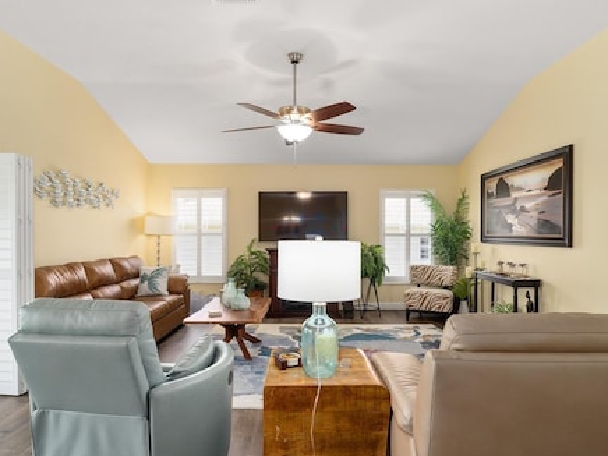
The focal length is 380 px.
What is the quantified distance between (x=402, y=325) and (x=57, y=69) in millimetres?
5244

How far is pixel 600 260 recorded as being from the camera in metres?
3.28

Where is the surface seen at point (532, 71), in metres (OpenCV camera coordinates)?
(2.46, -1.68, 4.09)

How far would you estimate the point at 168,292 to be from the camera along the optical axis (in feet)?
17.8

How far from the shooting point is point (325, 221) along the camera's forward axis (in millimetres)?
6475

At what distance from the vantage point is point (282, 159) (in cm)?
648

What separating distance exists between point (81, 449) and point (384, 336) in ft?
11.9

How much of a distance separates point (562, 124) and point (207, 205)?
521cm

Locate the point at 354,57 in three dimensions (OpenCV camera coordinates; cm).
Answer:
(51, -170, 384)

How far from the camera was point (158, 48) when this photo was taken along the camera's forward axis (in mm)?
3689

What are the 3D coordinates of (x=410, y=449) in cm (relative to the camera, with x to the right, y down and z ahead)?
(42, 88, 147)

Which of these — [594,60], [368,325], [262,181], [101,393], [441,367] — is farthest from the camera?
[262,181]

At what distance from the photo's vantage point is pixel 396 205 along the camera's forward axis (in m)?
6.64

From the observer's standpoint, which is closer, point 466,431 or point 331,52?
point 466,431

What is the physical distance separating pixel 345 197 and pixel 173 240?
10.2 ft

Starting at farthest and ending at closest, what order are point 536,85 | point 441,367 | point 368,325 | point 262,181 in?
point 262,181
point 368,325
point 536,85
point 441,367

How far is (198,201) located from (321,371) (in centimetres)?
539

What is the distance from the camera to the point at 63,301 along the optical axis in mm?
1800

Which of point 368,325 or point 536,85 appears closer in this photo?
point 536,85

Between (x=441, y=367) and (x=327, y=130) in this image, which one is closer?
(x=441, y=367)

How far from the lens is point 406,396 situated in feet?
5.35

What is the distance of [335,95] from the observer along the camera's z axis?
181 inches

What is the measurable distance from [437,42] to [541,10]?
830mm
